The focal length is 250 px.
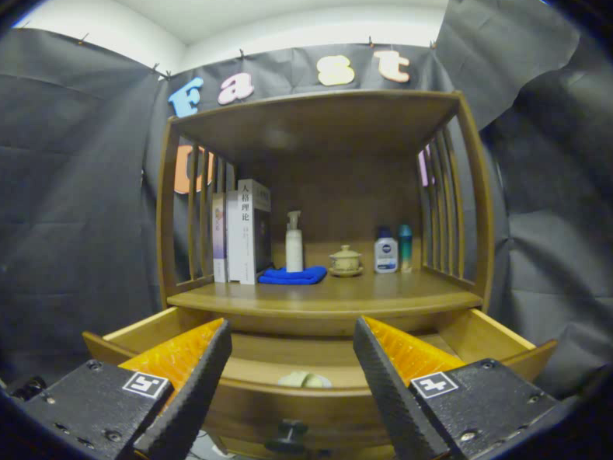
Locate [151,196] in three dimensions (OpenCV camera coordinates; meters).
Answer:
(-0.783, -0.191, 1.078)

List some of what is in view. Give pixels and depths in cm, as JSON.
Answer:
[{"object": "folded blue cloth", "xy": [293, 276], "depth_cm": 55.6}, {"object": "pulled-out drawer", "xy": [291, 396], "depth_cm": 14.8}]

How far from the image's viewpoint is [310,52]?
1.11 meters

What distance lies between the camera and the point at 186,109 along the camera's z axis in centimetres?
112.9

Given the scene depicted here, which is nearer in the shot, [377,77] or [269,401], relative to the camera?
[269,401]

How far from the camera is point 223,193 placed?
0.56 metres

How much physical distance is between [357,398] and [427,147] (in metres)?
0.61

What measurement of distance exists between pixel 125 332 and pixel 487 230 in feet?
1.70

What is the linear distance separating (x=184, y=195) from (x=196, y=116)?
776mm

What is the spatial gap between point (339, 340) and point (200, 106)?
4.549 ft

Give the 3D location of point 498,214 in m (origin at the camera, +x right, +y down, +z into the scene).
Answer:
(0.905, -0.072, 0.915)

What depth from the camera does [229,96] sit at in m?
1.10

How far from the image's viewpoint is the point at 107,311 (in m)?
0.75

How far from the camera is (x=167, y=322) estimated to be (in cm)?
33.3

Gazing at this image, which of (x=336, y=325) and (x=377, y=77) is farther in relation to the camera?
(x=377, y=77)

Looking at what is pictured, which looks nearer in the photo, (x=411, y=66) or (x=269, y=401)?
(x=269, y=401)

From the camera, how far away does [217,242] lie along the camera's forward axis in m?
0.56

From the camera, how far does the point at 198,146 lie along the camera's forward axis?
19.32 inches
